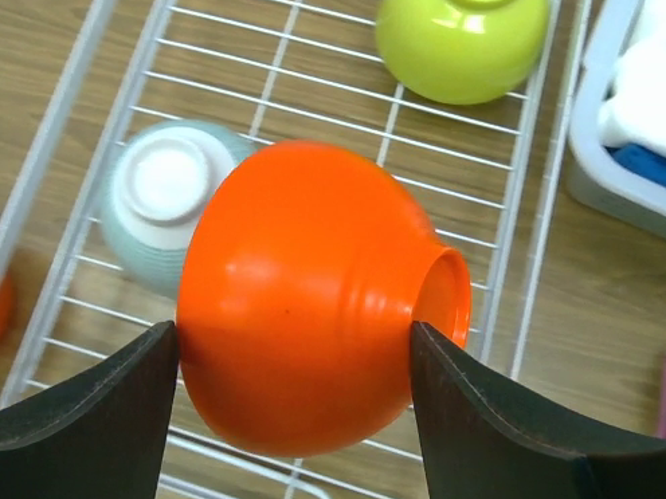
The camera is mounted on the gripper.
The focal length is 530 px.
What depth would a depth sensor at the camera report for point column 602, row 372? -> ~35.0 centimeters
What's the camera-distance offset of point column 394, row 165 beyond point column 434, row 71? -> ~6.0 centimeters
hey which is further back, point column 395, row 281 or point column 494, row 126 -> point column 494, row 126
